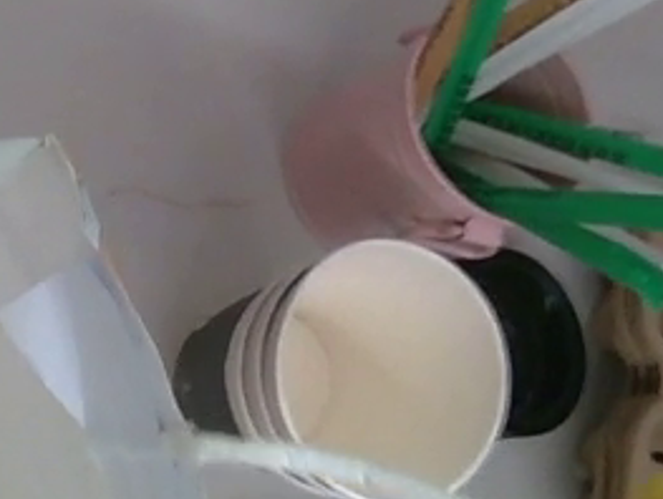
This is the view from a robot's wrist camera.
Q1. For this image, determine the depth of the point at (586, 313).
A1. 56.1 centimetres

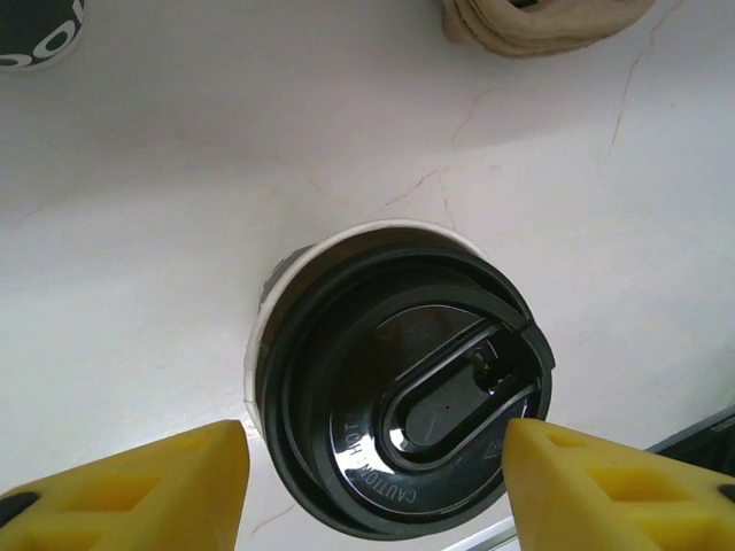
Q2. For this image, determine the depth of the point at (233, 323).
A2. 22.7 centimetres

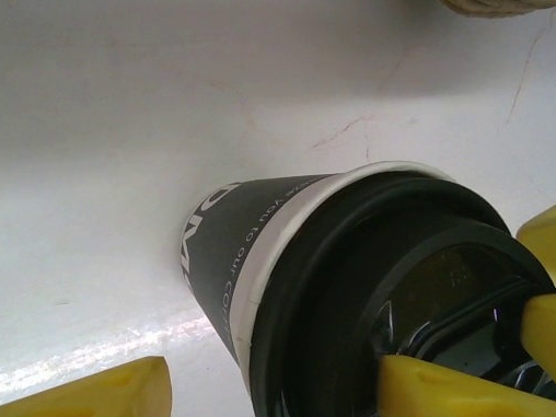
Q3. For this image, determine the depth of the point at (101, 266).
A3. 18.4 centimetres

